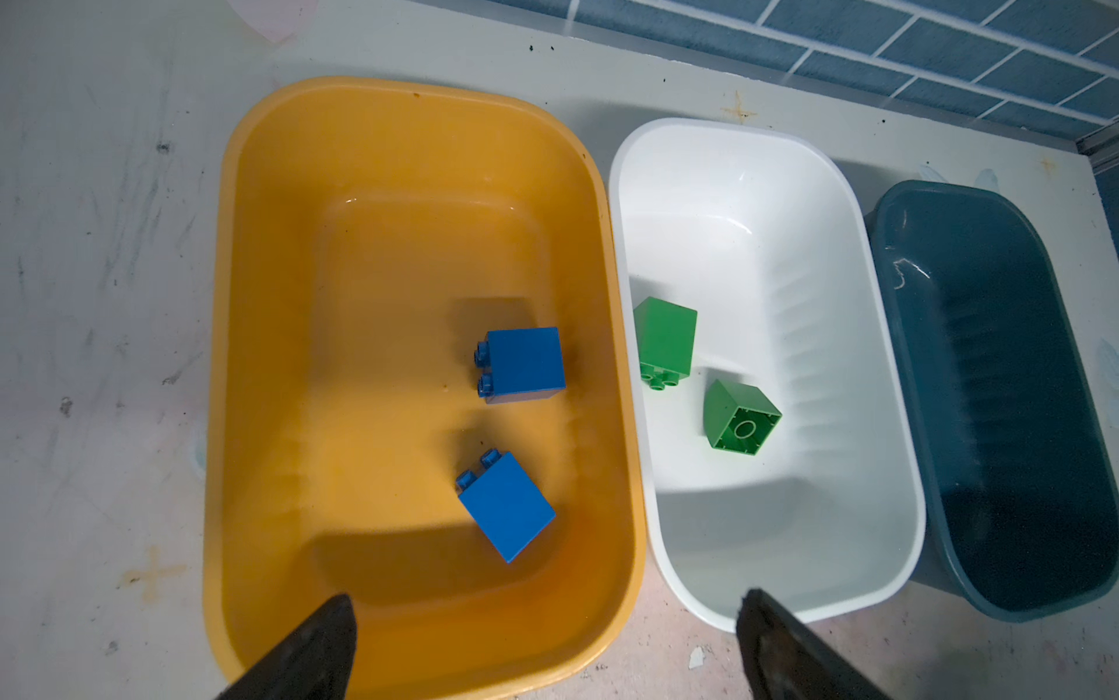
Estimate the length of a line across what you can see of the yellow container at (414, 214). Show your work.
Physical span ~ 16.4 cm
Edge pixels: (211, 383), (630, 399)
Span in pixels = sqrt((630 - 211)**2 + (399 - 383)**2) = 419 px
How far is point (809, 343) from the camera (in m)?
0.26
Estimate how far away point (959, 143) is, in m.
0.38
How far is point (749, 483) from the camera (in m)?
0.26
